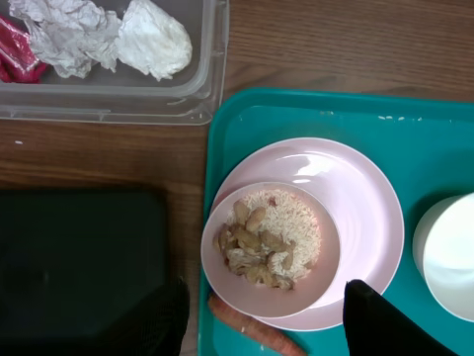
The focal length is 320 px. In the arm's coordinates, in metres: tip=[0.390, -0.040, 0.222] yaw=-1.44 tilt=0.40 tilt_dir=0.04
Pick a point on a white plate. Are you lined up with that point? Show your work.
White plate: at (316, 163)
Where the gripper would land: (259, 202)
Gap right in the picture ≈ 0.056 m
Gap up in the picture ≈ 0.037 m
Picture right, in the arm's axes = (cos(yaw), sin(yaw)) = (cos(-1.44), sin(-1.44)) = (0.130, -0.991)
Picture up, in the arm's axes = (-sin(yaw), cos(yaw)) = (0.991, 0.130)
Move = gap right · picture right + gap up · picture up = 0.056 · (0.130, -0.991) + 0.037 · (0.991, 0.130) = (0.044, -0.051) m
New position = tip + move = (0.390, -0.040) + (0.044, -0.051) = (0.434, -0.091) m
Distance to move = √(0.044² + (-0.051)²) = 0.067 m
Lined up (within 0.02 m)? 0.067 ≥ 0.02, so no
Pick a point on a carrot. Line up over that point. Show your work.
Carrot: at (261, 332)
Where the gripper would land: (259, 202)
Gap right in the picture ≈ 0.004 m
Gap up in the picture ≈ -0.126 m
Picture right, in the arm's axes = (cos(yaw), sin(yaw)) = (cos(-1.44), sin(-1.44)) = (0.130, -0.991)
Picture up, in the arm's axes = (-sin(yaw), cos(yaw)) = (0.991, 0.130)
Move = gap right · picture right + gap up · picture up = 0.004 · (0.130, -0.991) + (-0.126) · (0.991, 0.130) = (-0.124, -0.020) m
New position = tip + move = (0.390, -0.040) + (-0.124, -0.020) = (0.266, -0.060) m
Distance to move = √((-0.124)² + (-0.020)²) = 0.126 m
Already lined up (within 0.02 m)? 0.126 ≥ 0.02, so no
